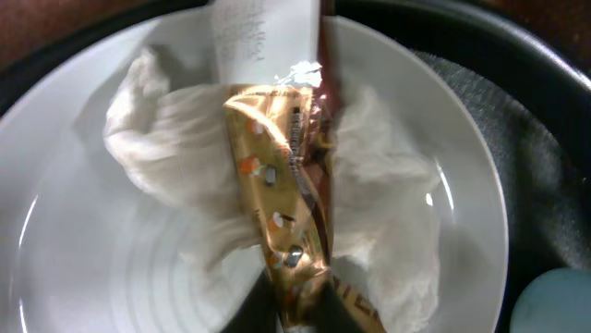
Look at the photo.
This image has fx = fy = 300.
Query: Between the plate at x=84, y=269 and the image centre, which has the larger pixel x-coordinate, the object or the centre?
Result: The centre.
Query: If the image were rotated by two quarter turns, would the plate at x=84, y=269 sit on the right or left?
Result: Right.
